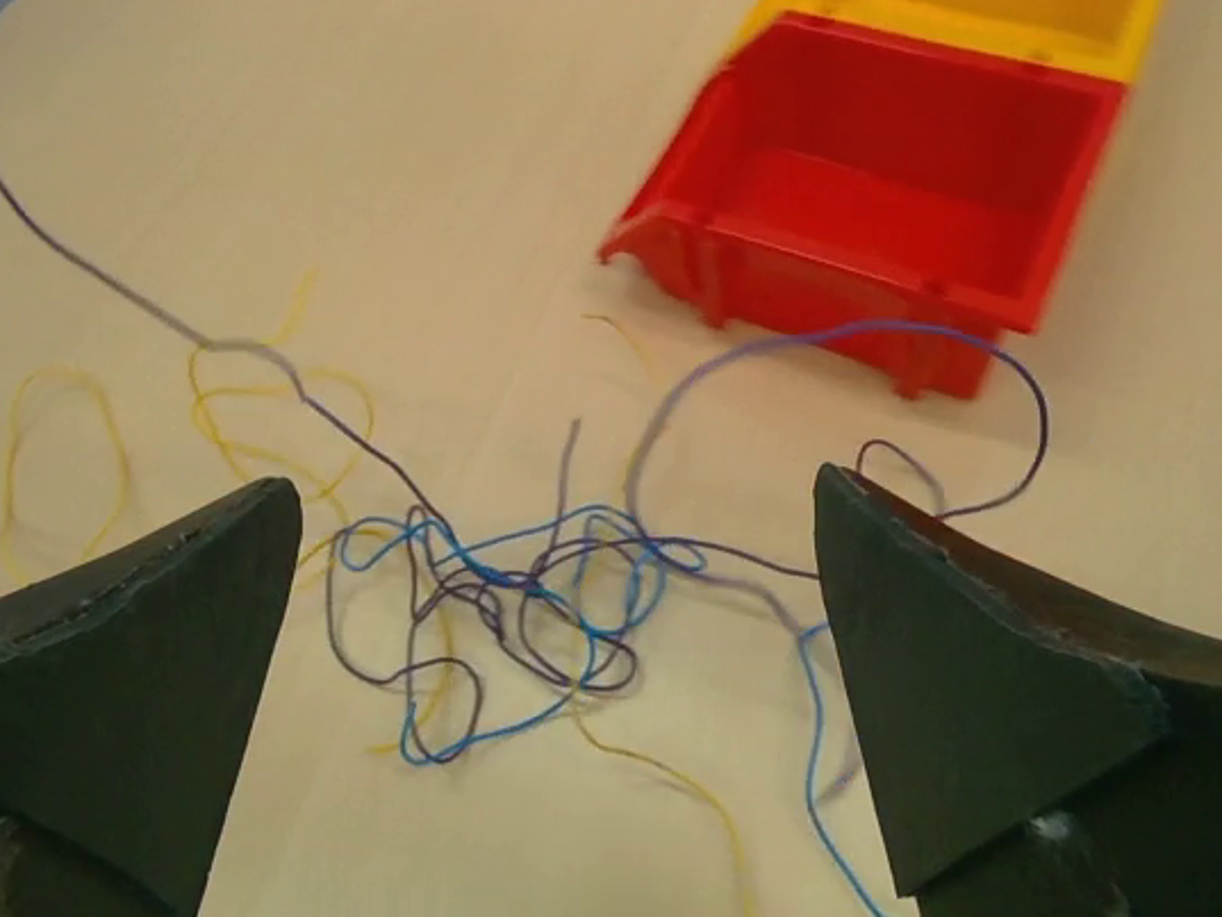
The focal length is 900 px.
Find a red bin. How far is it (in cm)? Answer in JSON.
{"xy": [856, 171], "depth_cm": 43.1}
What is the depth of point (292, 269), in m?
0.473
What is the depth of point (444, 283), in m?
0.450
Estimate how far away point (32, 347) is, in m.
0.480
